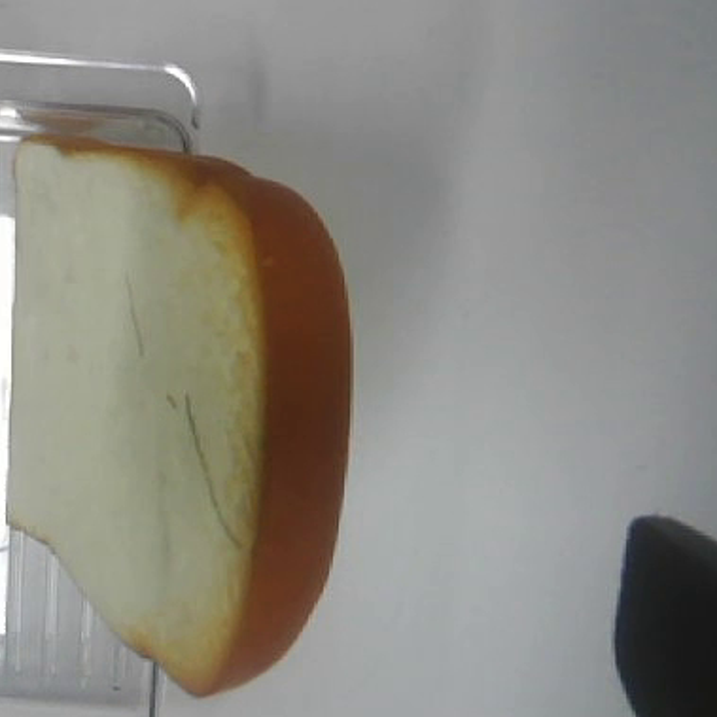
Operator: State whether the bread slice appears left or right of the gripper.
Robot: left
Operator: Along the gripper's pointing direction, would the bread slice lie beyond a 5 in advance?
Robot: no
